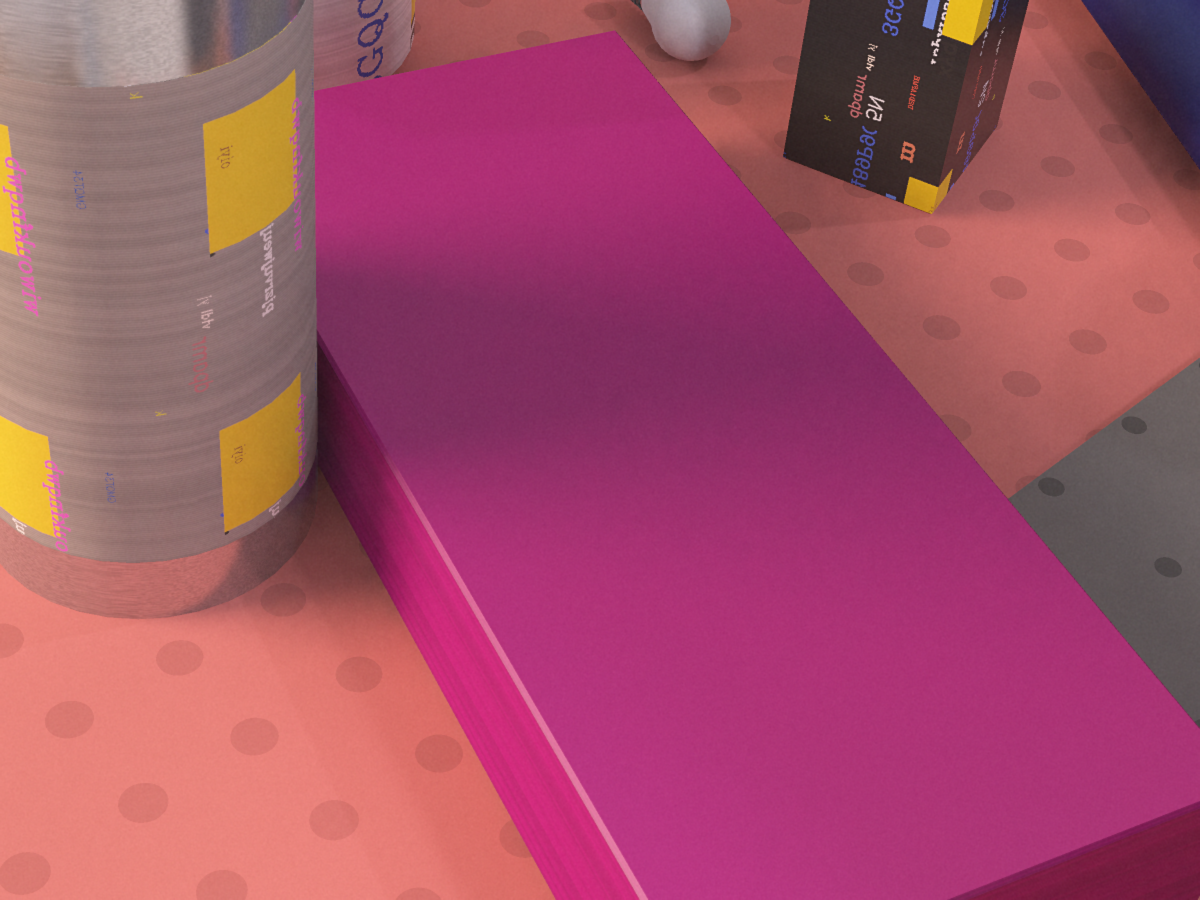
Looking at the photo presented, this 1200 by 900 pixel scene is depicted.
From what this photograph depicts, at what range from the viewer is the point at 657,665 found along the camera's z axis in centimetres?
35.0

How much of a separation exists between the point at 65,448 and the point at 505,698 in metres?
0.086

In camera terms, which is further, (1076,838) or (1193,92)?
(1193,92)

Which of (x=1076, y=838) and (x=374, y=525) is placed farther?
(x=374, y=525)

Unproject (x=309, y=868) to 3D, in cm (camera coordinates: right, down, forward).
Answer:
(-4.8, 6.9, 35.7)

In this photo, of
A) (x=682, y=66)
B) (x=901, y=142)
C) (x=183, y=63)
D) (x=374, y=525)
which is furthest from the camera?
(x=682, y=66)

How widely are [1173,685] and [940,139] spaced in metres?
0.145

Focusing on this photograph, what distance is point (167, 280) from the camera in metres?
0.341

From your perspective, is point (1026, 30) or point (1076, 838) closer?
point (1076, 838)

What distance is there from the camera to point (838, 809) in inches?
13.09

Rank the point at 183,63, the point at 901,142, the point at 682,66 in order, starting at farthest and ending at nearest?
the point at 682,66 → the point at 901,142 → the point at 183,63

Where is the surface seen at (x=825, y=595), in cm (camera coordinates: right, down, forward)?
(3.8, 2.4, 36.5)

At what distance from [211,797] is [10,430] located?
7.1 cm

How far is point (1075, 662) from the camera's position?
358 mm

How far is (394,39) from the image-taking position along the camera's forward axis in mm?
507

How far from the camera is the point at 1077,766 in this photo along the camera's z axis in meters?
0.343

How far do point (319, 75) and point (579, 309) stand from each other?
117 millimetres

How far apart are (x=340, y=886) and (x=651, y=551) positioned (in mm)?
76

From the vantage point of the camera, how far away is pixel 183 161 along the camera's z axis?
1.072 ft

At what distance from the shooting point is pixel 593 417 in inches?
15.41

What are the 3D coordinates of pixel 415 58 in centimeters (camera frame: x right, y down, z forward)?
(-4.5, -9.6, 52.9)

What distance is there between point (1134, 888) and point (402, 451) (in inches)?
5.65

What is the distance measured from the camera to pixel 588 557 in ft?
1.202
